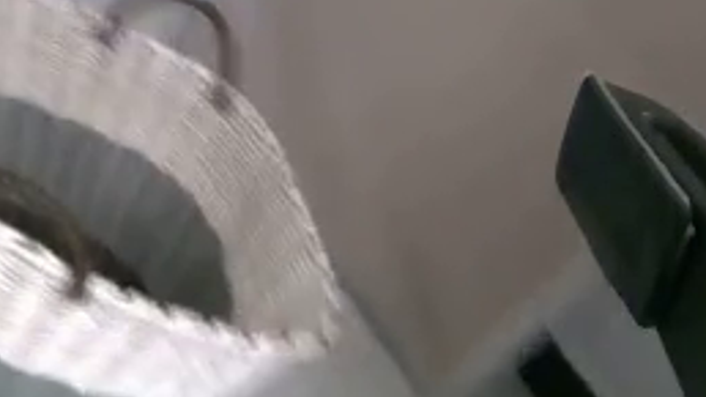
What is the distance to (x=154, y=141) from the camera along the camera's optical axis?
95.7 cm

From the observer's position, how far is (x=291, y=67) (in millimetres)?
1512

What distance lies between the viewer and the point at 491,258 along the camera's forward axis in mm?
1319

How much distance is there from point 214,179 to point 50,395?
293mm

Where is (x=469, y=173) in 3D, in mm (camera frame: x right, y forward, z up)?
(159, 1333, 38)

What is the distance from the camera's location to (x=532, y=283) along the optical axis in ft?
4.208

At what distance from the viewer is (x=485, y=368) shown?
4.394 ft

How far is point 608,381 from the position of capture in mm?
1460

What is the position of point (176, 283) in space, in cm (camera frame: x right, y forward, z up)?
(-20.5, 100.8, -9.8)

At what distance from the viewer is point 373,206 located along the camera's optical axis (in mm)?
1431

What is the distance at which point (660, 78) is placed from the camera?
3.828 ft

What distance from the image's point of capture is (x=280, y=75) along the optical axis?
1525 mm

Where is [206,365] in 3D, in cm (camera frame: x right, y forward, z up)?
(-12.1, 72.0, -13.6)

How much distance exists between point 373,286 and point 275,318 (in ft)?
2.000
